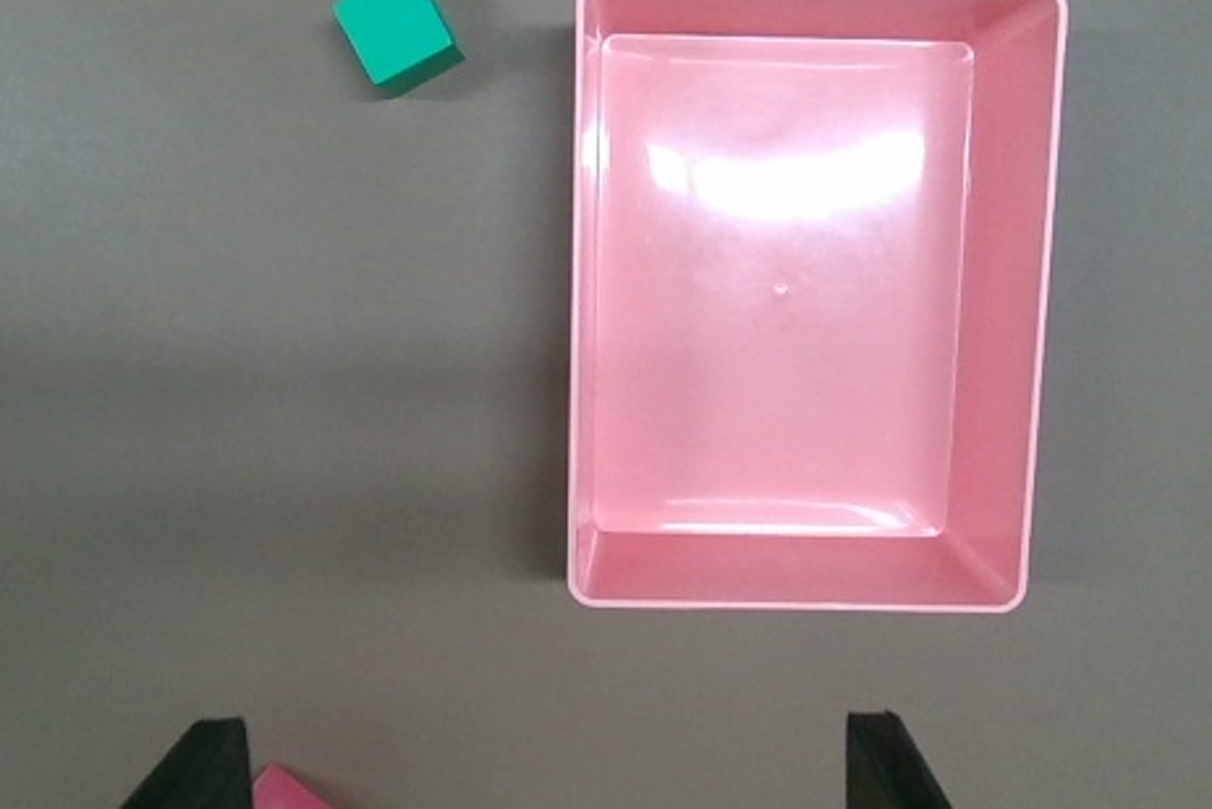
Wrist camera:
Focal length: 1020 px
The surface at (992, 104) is 0.9 in above the table.
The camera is 24.0 in above the table.
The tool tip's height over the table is 17.9 in.
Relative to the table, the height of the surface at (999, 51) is 1.1 in.
